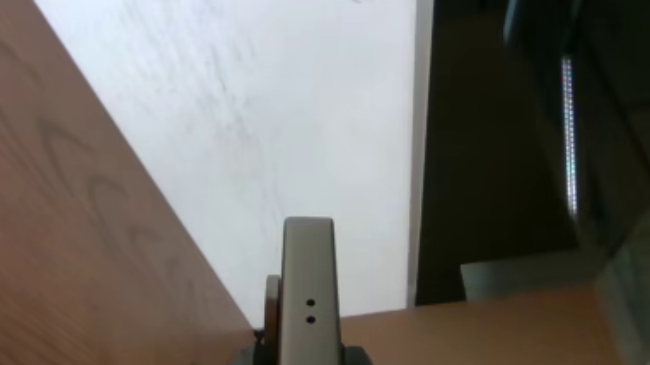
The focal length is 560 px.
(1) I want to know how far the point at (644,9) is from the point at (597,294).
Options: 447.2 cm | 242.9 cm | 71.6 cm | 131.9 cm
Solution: 71.6 cm
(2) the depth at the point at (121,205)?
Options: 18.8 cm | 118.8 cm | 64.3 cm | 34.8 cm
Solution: 64.3 cm
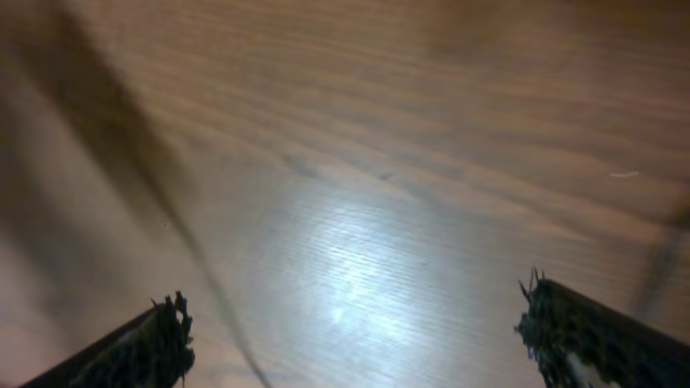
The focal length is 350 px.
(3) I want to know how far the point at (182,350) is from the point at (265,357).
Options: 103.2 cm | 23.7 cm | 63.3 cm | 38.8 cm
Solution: 23.7 cm
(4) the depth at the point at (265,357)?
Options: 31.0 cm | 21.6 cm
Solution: 31.0 cm
